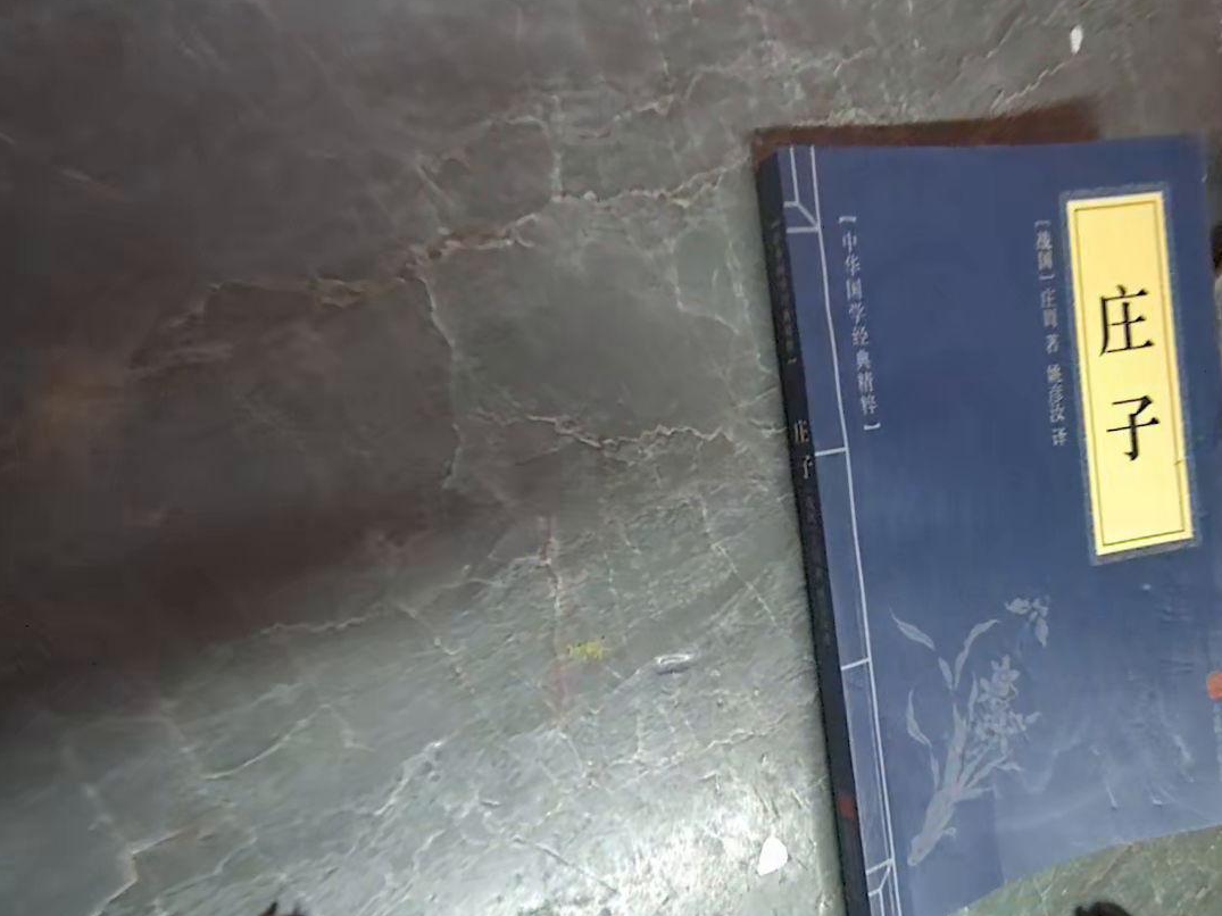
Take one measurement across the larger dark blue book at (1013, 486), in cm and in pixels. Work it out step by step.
Actual span: about 18.7 cm
Edges: (977, 147), (1054, 865)
Span in pixels = sqrt((1054 - 977)^2 + (865 - 147)^2) = 722 px
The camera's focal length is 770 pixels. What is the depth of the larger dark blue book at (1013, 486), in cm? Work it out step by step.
Distance from the camera = focal length * actual span / span in pixels = 770 * 18.7 / 722 = 19.9 cm
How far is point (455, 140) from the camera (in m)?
0.155
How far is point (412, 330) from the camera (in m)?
0.151
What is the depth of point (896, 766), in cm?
19.7
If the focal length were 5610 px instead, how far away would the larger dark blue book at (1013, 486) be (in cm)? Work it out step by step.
Distance from the camera = focal length * actual span / span in pixels = 5610 * 18.7 / 722 = 145.3 cm
